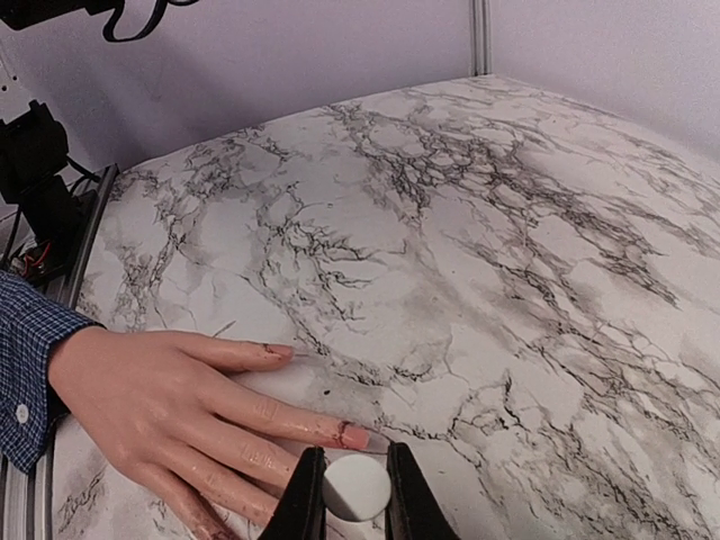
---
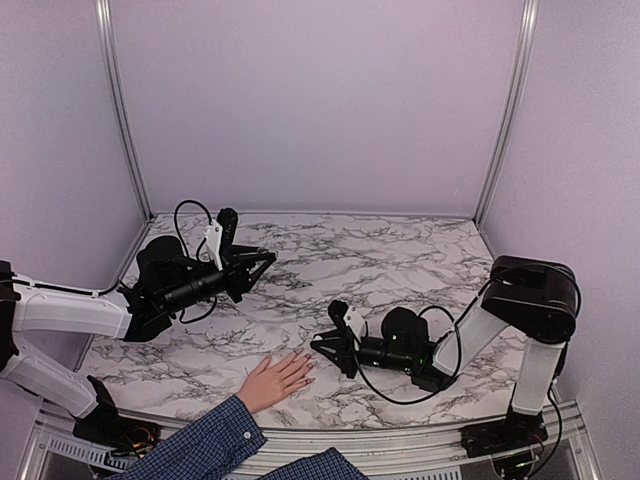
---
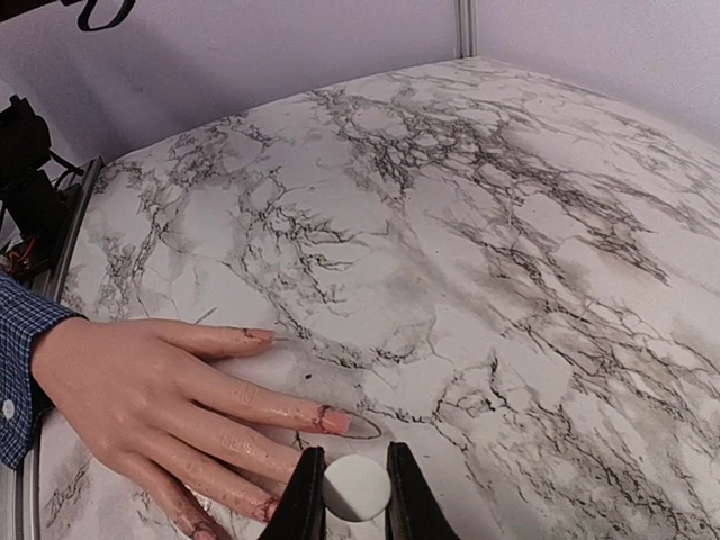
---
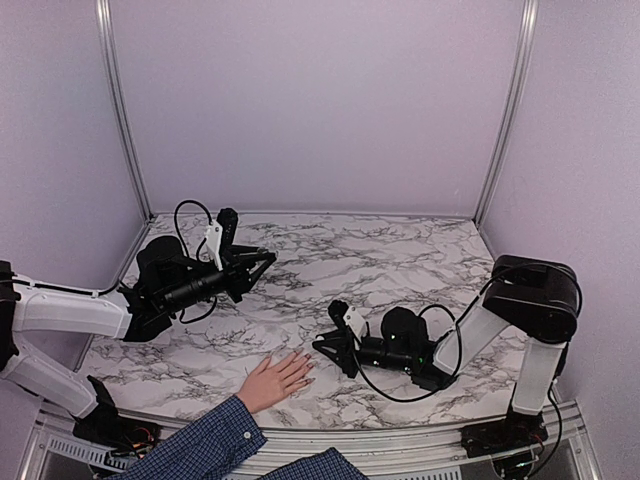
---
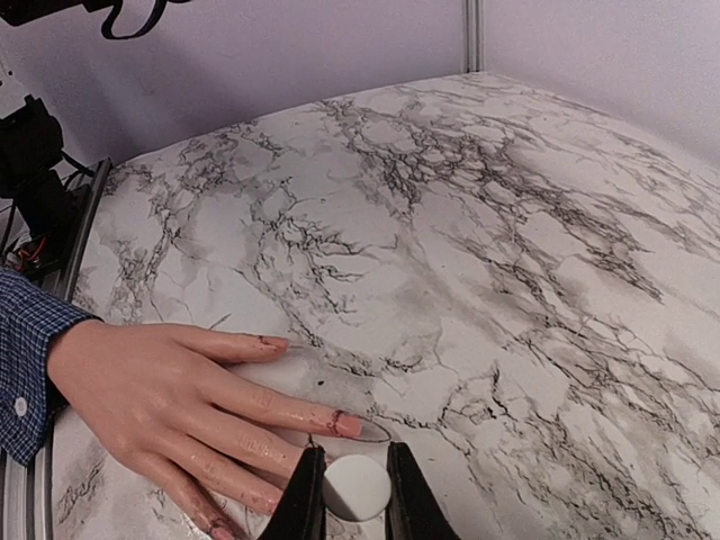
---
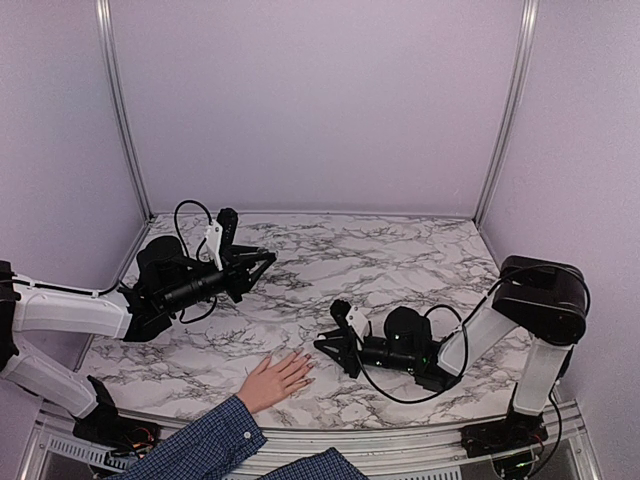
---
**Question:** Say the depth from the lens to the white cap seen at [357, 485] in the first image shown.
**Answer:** 73 millimetres

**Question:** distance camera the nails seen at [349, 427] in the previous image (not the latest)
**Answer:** 155 millimetres

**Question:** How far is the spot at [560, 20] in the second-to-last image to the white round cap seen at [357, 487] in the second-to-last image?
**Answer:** 717 millimetres

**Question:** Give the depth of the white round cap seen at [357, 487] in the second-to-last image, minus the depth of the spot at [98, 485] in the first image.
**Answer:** -75 millimetres

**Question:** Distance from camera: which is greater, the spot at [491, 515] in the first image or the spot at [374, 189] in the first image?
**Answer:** the spot at [374, 189] in the first image

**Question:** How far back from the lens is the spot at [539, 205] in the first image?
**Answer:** 289 millimetres

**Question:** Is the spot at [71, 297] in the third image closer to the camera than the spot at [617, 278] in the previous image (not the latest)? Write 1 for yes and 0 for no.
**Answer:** 0

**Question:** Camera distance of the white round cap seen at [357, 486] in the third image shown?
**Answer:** 74 millimetres

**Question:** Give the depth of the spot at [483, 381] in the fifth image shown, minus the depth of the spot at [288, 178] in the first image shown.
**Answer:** -201 millimetres

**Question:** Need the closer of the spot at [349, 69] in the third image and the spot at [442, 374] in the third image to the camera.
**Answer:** the spot at [442, 374] in the third image

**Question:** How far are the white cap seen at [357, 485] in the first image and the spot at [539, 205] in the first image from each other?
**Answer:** 281 millimetres

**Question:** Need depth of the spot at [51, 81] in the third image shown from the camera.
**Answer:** 435 millimetres

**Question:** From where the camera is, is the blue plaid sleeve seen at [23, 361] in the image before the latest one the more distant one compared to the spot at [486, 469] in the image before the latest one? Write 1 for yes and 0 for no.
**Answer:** 1

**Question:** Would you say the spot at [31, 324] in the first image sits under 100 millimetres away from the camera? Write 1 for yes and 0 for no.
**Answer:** 0

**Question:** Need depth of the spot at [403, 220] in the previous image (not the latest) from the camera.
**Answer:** 295 millimetres

